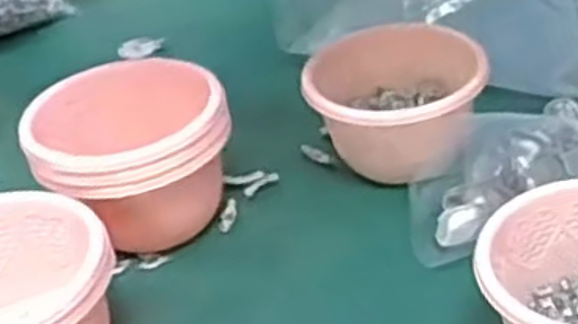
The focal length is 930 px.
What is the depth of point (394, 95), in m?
0.738
